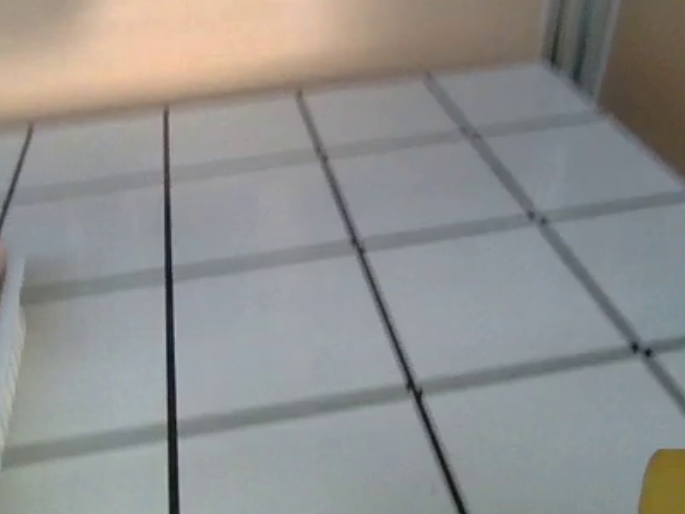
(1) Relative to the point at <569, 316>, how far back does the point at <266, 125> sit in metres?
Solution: 0.156
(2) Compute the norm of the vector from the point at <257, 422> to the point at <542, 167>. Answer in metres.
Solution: 0.244
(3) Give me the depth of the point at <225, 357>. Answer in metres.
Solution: 0.298
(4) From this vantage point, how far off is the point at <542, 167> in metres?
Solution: 0.417
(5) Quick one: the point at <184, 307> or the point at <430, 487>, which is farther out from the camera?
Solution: point at <184, 307>
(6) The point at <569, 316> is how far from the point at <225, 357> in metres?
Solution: 0.156
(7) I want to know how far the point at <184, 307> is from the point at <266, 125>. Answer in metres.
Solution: 0.189
